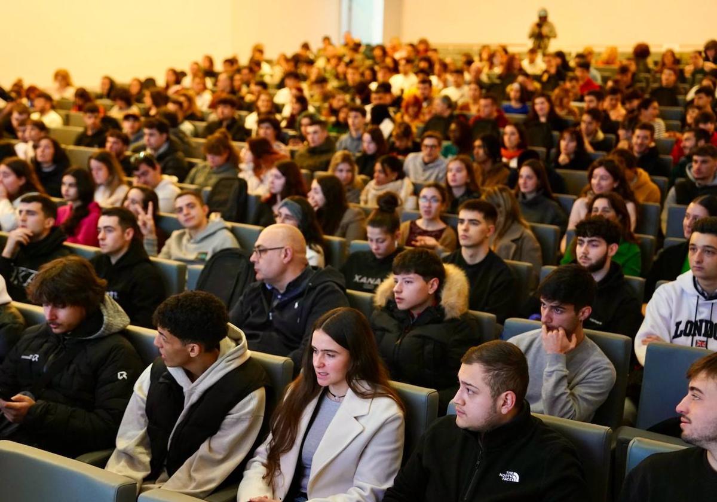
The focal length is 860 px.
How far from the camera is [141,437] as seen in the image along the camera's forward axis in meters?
2.68

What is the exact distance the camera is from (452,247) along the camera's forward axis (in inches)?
183

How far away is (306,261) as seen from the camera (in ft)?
11.8

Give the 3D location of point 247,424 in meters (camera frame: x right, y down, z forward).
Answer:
(-0.34, 0.52, 2.61)

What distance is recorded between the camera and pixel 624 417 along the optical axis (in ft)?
10.0

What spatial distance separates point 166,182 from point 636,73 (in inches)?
274

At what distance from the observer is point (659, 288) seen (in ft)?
10.7

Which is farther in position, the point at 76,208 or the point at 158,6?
the point at 158,6

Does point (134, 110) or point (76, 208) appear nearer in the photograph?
point (76, 208)

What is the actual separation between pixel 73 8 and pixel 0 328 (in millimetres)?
9658

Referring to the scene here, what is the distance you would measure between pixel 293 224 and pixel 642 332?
176 cm

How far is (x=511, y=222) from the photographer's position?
462 cm

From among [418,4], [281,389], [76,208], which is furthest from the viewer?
[418,4]

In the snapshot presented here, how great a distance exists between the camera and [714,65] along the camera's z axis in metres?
10.0

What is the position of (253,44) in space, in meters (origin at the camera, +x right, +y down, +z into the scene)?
(-1.83, -3.60, 14.99)

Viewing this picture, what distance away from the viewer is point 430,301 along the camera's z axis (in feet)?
10.3

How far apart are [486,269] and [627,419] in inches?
43.1

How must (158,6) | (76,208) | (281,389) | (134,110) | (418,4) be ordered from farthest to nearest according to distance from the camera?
(418,4) > (158,6) > (134,110) > (76,208) > (281,389)

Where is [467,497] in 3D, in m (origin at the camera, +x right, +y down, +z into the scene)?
(0.27, 0.61, 2.14)

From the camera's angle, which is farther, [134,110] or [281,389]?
[134,110]

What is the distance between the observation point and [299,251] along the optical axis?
3.52 meters

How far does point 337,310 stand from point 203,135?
597 cm

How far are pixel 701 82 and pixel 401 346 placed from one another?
7600mm
